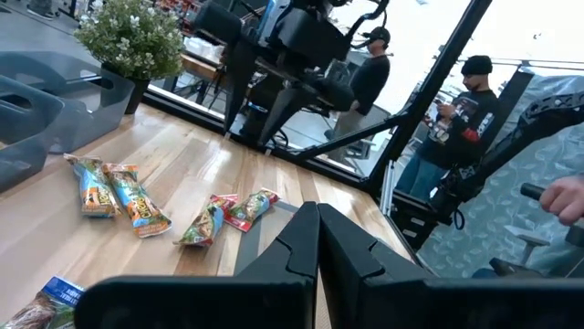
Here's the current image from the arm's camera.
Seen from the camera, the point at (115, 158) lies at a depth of 44 centimetres.
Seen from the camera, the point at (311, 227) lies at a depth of 8 centimetres.
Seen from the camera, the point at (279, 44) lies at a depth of 30 centimetres.
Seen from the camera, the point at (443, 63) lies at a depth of 70 centimetres.
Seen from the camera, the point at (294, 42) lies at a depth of 26 centimetres.
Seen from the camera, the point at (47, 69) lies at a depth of 46 centimetres.
